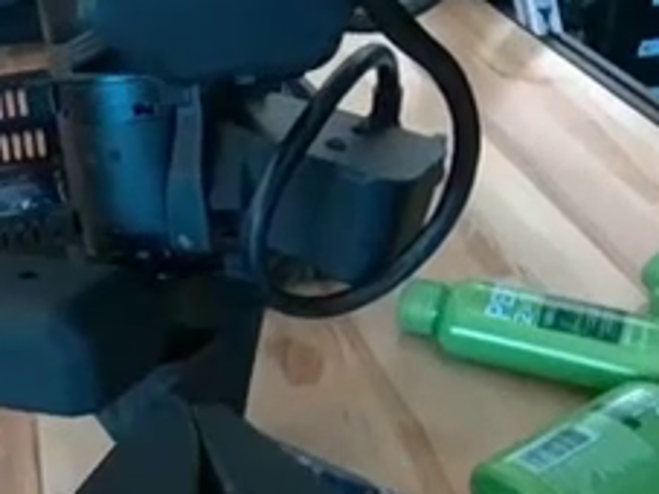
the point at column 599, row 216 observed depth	49.9 cm
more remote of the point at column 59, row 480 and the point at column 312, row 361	the point at column 312, row 361
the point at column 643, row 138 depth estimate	57.1 cm
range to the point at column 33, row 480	32.4 cm
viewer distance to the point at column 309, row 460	34.1 cm
